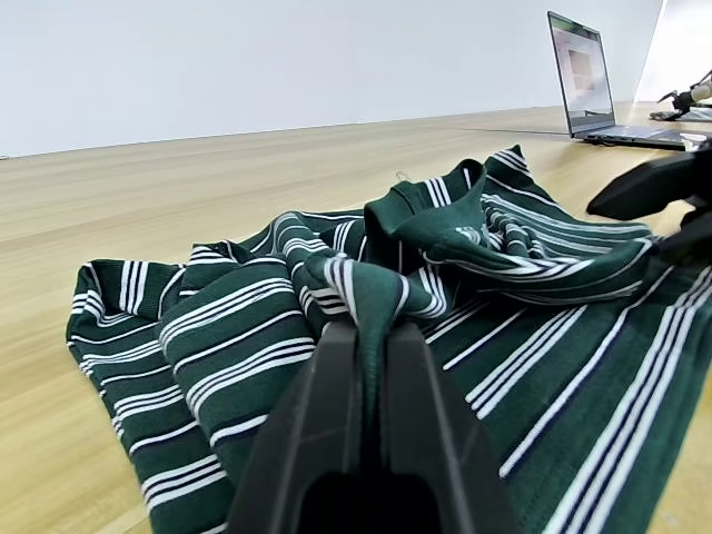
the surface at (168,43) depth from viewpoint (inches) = 22
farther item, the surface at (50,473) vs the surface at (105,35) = surface at (105,35)
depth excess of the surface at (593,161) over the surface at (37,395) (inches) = 14
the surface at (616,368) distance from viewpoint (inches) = 5
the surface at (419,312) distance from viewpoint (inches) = 5
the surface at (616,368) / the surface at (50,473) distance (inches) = 8
